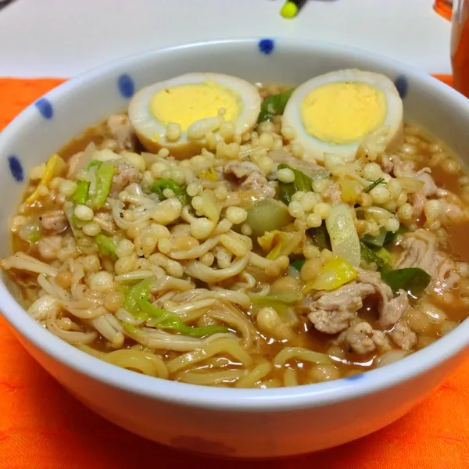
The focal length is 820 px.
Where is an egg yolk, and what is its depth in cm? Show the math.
Pixel: (194, 103)
Edges: (149, 106), (241, 100)
Size in pixels = √((241 - 149)² + (106 - 100)²) = 92 px
Physical size ≈ 3.8 cm
Distance from the camera = focal length × physical size / size in pixels = 820 × 3.8 / 92 = 33.9 cm
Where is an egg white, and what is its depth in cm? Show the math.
Pixel: (184, 143)
Edges: (133, 124), (259, 96)
Size in pixels = √((259 - 133)² + (124 - 96)²) = 129 px
Physical size ≈ 5.3 cm
Distance from the camera = focal length × physical size / size in pixels = 820 × 5.3 / 129 = 33.7 cm
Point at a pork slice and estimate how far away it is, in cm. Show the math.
Pixel: (352, 301)
Edges: (309, 313), (406, 293)
Size in pixels = √((406 - 309)² + (313 - 293)²) = 99 px
Physical size ≈ 3.3 cm
Distance from the camera = focal length × physical size / size in pixels = 820 × 3.3 / 99 = 27.3 cm
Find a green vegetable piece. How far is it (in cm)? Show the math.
Pixel: (159, 314)
Edges: (126, 295), (227, 331)
Size in pixels = √((227 - 126)² + (331 - 295)²) = 107 px
Physical size ≈ 3.6 cm
Distance from the camera = focal length × physical size / size in pixels = 820 × 3.6 / 107 = 27.6 cm
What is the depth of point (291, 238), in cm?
28.4
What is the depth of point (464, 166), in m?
0.326
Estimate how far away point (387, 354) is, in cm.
27.1
